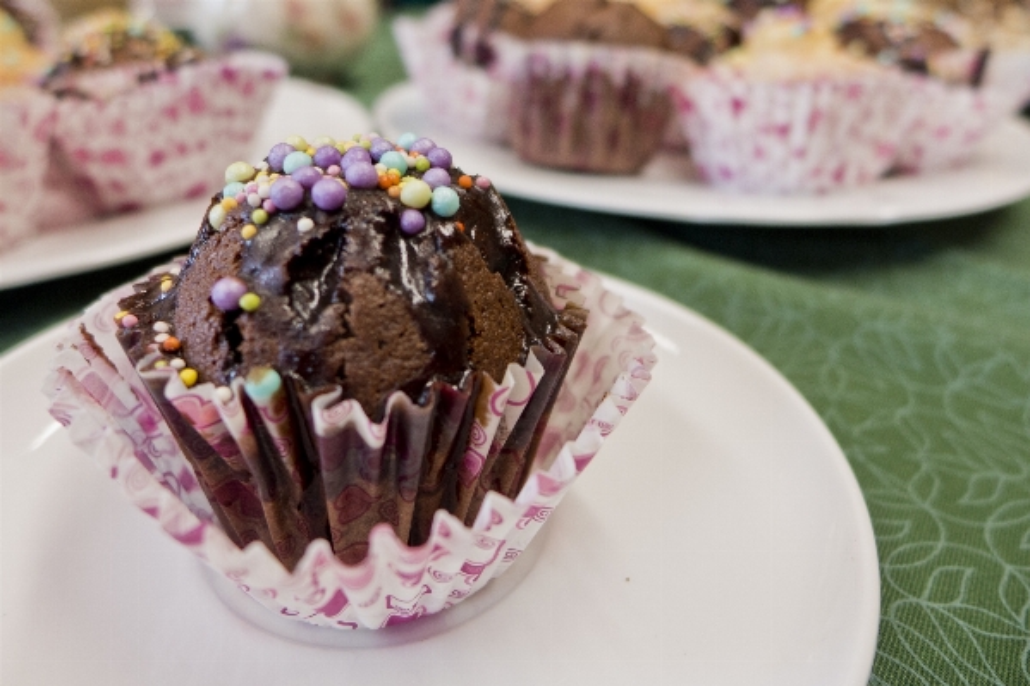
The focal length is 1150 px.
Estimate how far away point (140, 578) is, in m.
0.17
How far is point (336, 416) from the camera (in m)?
0.15
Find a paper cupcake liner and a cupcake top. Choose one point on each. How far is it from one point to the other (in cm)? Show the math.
Paper cupcake liner: at (391, 561), depth ≈ 14.8 cm
Cupcake top: at (349, 275), depth ≈ 15.8 cm
Offset in the image plane ≈ 3.8 cm
Depth offset = 15.8 - 14.8 = 1.0 cm
Straight-line distance = √(offset in the image plane² + depth offset²) = √(3.8² + 1.0²) = 3.9 cm
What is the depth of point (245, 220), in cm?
16.5
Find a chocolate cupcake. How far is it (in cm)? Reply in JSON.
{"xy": [351, 384], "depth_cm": 15.7}
